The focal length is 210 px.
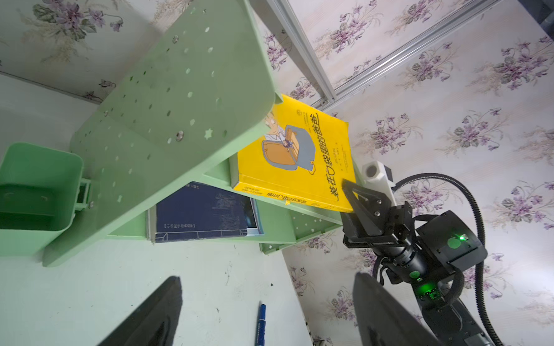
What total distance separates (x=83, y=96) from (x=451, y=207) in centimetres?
97.8

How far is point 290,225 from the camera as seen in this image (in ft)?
2.053

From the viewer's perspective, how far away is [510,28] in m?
0.612

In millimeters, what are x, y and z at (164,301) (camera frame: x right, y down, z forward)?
(-42, 45, 79)

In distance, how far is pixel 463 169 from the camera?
64.6 centimetres

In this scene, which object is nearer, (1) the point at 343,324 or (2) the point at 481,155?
(2) the point at 481,155

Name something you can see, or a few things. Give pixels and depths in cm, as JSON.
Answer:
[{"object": "navy book", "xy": [201, 212], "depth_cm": 33.2}, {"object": "pale green shelf", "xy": [176, 89], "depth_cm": 19.7}, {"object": "yellow book", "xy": [299, 156], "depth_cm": 25.6}, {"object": "blue-and-white marker pen", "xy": [261, 325], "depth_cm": 52.5}, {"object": "small green cup", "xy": [29, 198], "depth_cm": 26.2}]

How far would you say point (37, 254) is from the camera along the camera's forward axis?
0.259 m

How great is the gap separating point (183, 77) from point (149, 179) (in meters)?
0.094

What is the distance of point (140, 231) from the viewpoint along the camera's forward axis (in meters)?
0.256

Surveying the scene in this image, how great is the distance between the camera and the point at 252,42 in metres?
0.156

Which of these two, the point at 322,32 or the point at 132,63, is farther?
the point at 322,32

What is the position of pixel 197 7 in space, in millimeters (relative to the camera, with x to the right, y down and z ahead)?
(-86, -168, 219)

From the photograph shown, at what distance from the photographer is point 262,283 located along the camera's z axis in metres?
0.616

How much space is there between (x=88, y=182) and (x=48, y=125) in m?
0.178

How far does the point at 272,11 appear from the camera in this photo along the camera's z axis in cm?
44.3

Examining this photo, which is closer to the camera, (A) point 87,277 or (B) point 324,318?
(A) point 87,277

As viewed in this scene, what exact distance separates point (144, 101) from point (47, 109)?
0.817 feet
